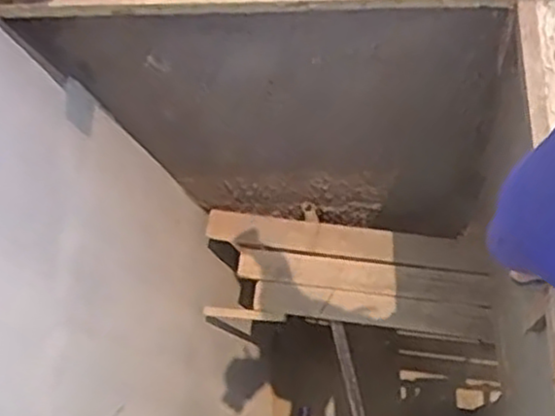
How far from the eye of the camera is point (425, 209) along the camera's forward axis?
273.9 centimetres

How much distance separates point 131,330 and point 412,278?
2.957 ft

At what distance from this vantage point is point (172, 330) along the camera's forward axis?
8.304 ft

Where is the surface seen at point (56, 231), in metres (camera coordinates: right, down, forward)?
(-0.476, 0.059, 1.787)

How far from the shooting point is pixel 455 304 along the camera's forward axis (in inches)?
93.76

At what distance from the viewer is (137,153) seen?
217.9 cm

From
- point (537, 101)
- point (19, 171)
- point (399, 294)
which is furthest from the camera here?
point (399, 294)

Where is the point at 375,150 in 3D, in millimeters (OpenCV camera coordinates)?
(313, -181, 2342)

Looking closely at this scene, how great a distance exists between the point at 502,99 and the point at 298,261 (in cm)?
102.3

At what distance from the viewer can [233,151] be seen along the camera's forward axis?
226.0 cm

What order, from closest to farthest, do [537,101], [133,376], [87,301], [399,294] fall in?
[537,101] < [87,301] < [133,376] < [399,294]

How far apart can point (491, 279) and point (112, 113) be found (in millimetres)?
1278

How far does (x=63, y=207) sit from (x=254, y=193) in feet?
3.222

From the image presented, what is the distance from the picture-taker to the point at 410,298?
240.4cm

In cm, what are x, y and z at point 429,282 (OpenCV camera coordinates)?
(50.8, 24.7, 243.2)

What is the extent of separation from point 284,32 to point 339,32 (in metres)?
0.139

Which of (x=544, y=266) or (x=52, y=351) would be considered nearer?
(x=544, y=266)

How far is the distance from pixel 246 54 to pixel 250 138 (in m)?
0.395

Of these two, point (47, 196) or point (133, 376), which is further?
point (133, 376)

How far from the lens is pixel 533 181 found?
0.711 meters

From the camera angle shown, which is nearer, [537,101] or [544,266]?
[544,266]

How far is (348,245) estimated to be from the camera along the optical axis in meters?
2.577

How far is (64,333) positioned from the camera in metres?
1.779
